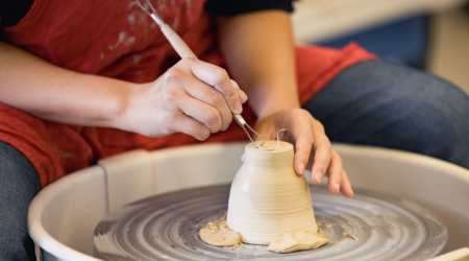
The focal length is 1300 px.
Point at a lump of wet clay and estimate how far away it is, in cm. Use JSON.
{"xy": [297, 241], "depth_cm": 145.9}
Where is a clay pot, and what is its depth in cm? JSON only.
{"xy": [269, 194], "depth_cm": 148.0}
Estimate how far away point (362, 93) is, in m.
1.795
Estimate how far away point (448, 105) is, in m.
1.747
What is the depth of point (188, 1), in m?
1.730
